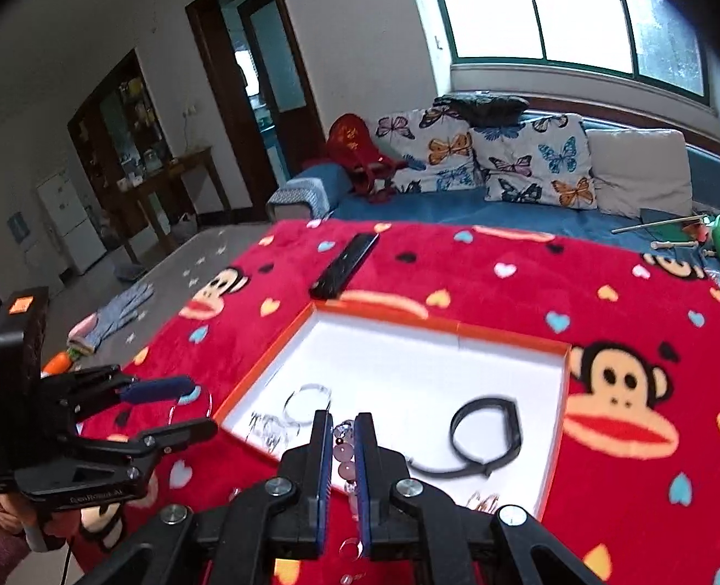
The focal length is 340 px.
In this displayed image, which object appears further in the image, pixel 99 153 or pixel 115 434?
pixel 99 153

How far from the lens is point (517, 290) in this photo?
1.253 feet

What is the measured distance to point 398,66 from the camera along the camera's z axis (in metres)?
1.592

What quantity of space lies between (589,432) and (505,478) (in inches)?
3.32

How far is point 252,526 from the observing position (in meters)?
0.059

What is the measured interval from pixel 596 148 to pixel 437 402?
1636 millimetres

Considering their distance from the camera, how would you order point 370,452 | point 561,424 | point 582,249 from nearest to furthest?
point 370,452, point 561,424, point 582,249

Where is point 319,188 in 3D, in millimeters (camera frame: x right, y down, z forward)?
(-174, -463, 1440)

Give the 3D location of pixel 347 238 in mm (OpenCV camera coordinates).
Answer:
(-21, -94, 582)

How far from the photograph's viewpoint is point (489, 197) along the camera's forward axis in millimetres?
1438

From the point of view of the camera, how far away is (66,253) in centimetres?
298.3

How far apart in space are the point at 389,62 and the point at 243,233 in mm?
1529

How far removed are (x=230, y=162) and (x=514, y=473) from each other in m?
2.766

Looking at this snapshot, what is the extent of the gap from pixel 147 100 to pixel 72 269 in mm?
2436

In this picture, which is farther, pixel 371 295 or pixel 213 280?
pixel 213 280

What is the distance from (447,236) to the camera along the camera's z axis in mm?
519

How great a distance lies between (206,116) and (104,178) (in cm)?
224.2

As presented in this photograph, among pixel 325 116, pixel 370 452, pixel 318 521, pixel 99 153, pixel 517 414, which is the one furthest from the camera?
pixel 99 153

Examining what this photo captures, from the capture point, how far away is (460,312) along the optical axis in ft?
1.210

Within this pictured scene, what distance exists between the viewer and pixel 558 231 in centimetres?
112.7

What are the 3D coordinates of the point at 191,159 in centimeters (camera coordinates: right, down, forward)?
(-131.2, -109.9, 230.3)

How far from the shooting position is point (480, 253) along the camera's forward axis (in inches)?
18.30

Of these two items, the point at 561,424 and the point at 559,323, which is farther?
the point at 559,323
